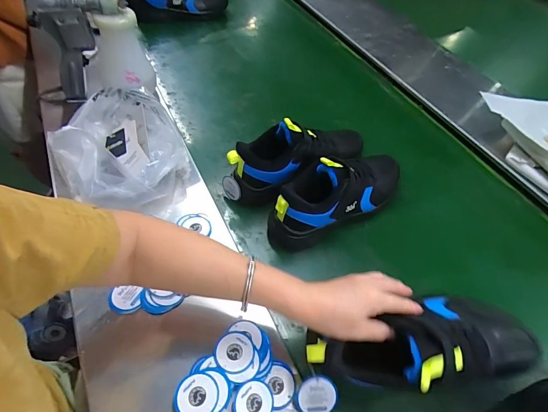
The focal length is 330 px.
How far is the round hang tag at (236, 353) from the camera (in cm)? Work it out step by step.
Edges: (234, 332), (234, 373)
Real size across the view ≈ 5.2 cm
Size in the image = 373 - 332 = 41 px
Depth = focal length × real size / size in the image = 330 × 5.2 / 41 = 41.9 cm
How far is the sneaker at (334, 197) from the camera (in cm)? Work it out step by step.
Edges: (267, 229), (397, 161)
Real size across the view ≈ 25.4 cm
Size in the image = √((397 - 267)² + (229 - 161)²) = 147 px
Depth = focal length × real size / size in the image = 330 × 25.4 / 147 = 57.0 cm
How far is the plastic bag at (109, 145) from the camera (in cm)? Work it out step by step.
Edges: (49, 151), (187, 152)
Real size across the view ≈ 24.0 cm
Size in the image = √((187 - 49)² + (152 - 151)²) = 138 px
Depth = focal length × real size / size in the image = 330 × 24.0 / 138 = 57.4 cm
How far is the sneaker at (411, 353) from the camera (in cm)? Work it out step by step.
Edges: (309, 363), (519, 321)
Real size across the view ≈ 25.0 cm
Size in the image = √((519 - 309)² + (363 - 321)²) = 214 px
Depth = focal length × real size / size in the image = 330 × 25.0 / 214 = 38.6 cm
